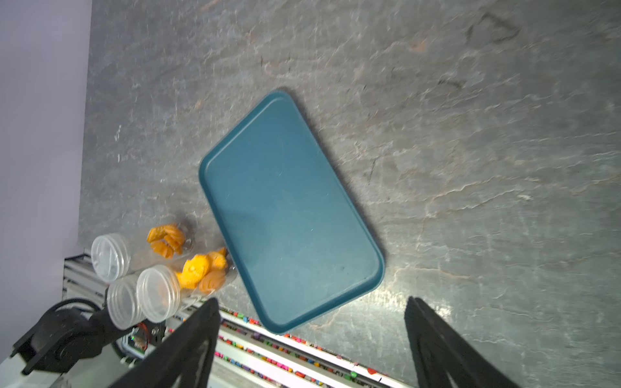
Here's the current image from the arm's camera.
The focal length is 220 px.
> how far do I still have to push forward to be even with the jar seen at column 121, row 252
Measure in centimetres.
17.8
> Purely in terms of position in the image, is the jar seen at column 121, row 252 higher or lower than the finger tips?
higher
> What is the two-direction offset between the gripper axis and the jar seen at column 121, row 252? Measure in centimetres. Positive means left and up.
(27.8, -13.0)
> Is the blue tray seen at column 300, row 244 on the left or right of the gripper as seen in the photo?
left
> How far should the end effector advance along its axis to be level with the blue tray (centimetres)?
19.9
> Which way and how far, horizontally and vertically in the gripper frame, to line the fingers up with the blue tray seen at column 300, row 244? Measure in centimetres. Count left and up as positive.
(1.9, -13.2)
